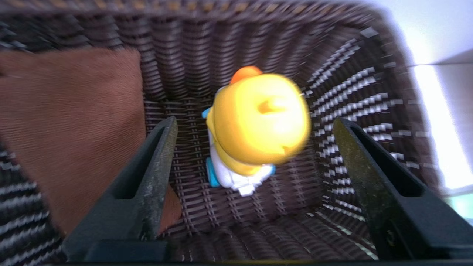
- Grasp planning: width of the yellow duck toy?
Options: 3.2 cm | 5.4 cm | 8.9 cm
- 5.4 cm
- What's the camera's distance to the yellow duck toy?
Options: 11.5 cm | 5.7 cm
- 11.5 cm
